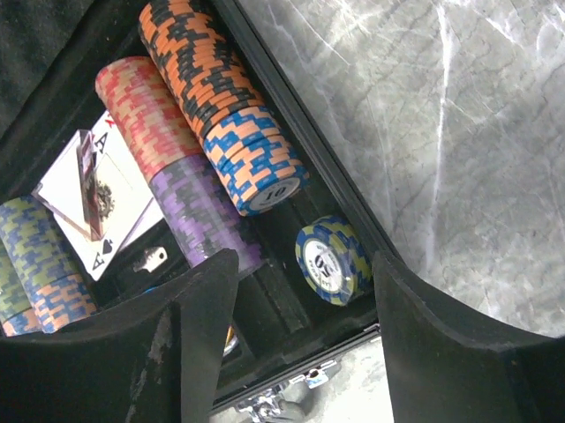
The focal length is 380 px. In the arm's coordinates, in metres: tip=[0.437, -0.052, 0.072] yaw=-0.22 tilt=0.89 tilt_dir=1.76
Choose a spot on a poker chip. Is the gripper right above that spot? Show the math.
Poker chip: at (331, 256)
Going straight down, the gripper lands at: (332, 247)
Error right in the picture: about 0.000 m
Error up in the picture: about -0.004 m
Picture right, in the arm's axes = (cos(yaw), sin(yaw)) = (cos(-0.22), sin(-0.22)) = (0.976, -0.218)
Picture up, in the arm's axes = (-sin(yaw), cos(yaw)) = (0.218, 0.976)
Move = error right * picture right + error up * picture up = 0.000 * (0.976, -0.218) + (-0.004) * (0.218, 0.976) = (-0.001, -0.004) m
Target = tip + move = (0.437, -0.052) + (-0.001, -0.004) = (0.436, -0.056) m
Distance to move = sqrt((-0.001)^2 + (-0.004)^2) = 0.004 m
Lined up (within 0.02 m)? 0.004 < 0.02, so yes
